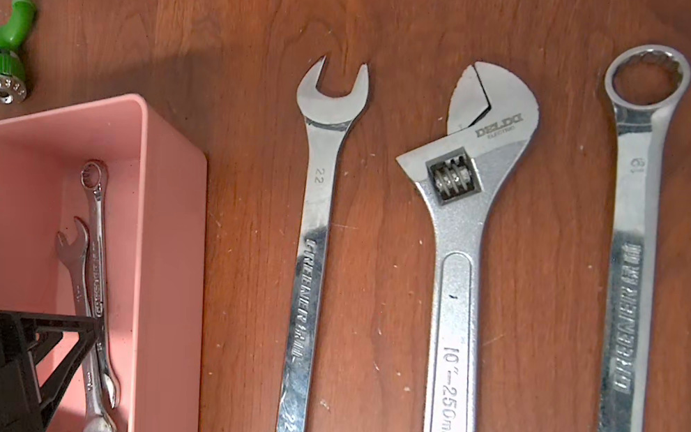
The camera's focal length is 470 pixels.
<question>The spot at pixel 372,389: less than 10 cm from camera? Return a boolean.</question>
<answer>false</answer>
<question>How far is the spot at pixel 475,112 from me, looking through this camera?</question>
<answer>Maybe 26 cm.</answer>
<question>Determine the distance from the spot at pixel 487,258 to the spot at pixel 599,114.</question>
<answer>approx 8 cm</answer>
